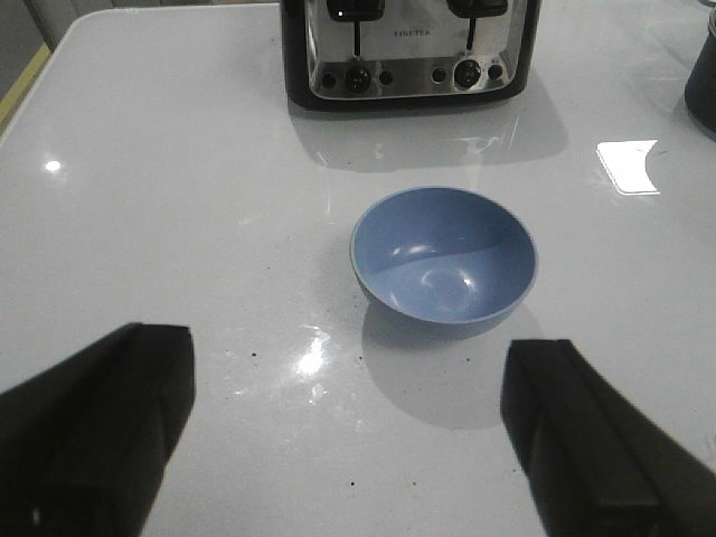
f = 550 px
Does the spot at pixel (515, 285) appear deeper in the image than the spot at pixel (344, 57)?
No.
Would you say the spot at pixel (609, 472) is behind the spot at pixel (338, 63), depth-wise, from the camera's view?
No.
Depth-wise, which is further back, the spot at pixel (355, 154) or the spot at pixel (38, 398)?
spot at pixel (355, 154)
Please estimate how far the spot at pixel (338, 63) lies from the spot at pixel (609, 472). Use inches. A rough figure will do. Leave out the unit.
21
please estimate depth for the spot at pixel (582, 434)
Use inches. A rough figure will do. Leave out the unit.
3
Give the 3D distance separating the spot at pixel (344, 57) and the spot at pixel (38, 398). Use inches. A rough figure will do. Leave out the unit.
21
